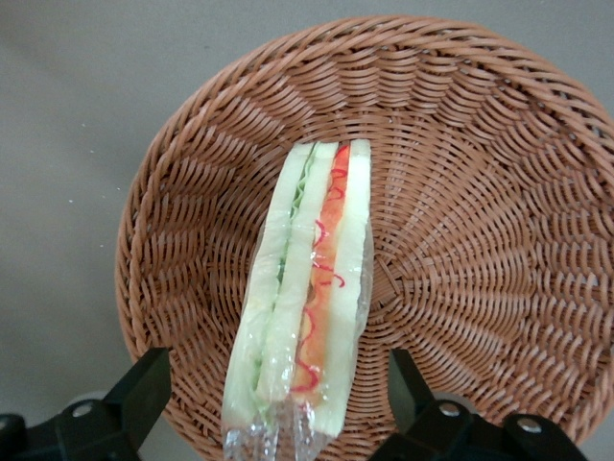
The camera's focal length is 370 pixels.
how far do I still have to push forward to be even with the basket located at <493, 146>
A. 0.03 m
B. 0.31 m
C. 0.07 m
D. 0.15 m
C
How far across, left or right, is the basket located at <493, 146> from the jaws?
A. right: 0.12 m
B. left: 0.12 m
A
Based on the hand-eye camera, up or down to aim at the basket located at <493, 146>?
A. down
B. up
B
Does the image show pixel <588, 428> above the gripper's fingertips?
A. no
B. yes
A
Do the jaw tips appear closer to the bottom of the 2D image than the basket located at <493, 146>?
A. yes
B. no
A
